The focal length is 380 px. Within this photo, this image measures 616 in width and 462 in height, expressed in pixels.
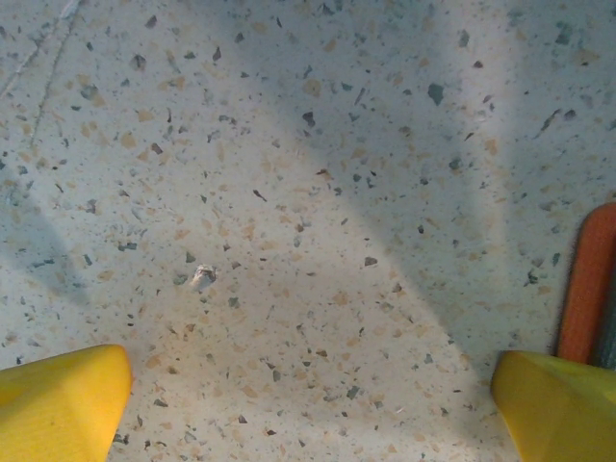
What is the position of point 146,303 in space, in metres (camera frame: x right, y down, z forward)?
(-0.042, 0.019, 0.097)

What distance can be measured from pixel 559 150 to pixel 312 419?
0.09 metres

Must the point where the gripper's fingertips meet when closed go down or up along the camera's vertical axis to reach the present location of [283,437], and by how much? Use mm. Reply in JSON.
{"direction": "down", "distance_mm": 22}

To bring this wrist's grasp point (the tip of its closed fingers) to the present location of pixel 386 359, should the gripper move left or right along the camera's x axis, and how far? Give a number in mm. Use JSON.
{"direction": "right", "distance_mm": 18}

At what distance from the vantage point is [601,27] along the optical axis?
75mm

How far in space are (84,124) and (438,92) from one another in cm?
8.3

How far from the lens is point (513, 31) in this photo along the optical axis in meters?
0.08

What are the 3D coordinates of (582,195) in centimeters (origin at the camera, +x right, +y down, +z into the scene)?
(6.1, -0.8, 8.2)

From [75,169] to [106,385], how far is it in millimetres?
52

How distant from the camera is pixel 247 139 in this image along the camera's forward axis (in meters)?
0.09

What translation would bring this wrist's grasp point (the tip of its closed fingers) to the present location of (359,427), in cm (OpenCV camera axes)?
(1.2, 1.8, 0.5)

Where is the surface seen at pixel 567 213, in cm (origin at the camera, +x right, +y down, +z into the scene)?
(5.8, -0.4, 8.3)

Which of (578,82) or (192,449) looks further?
(192,449)

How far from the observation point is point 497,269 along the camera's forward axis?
0.09m

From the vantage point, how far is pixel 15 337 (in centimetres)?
10.3

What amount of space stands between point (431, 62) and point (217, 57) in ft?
0.15

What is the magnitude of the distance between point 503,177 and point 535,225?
0.01 meters

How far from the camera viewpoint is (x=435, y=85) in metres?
0.08

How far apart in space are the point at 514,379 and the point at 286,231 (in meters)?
0.06

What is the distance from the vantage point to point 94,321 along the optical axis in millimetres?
100

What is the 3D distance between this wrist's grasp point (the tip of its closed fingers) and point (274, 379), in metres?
0.01

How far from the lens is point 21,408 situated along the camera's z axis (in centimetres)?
6.2

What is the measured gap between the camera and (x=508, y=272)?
86 millimetres

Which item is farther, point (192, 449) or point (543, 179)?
point (192, 449)
